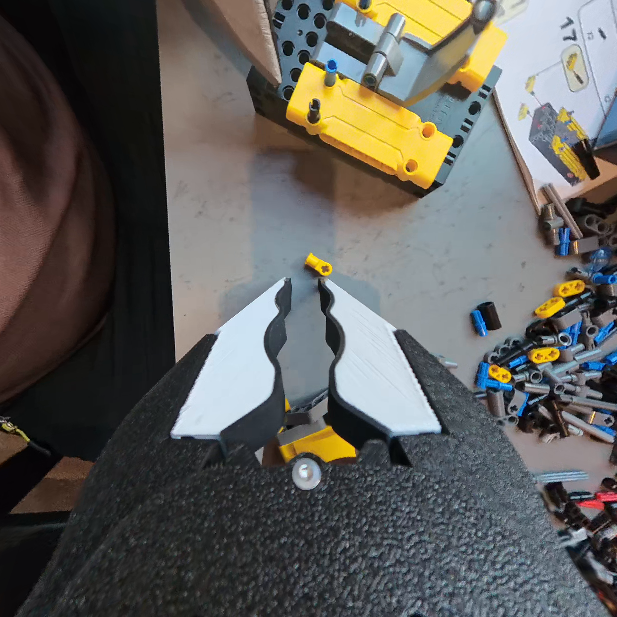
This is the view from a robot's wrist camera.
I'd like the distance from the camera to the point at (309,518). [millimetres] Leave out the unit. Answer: 46
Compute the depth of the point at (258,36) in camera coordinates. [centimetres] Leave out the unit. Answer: 9.8
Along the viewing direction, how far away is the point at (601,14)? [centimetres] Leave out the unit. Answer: 13.6
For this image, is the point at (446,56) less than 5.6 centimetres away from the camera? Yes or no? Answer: no
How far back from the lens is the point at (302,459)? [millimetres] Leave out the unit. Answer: 56
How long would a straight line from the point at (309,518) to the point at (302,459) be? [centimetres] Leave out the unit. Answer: 1.1
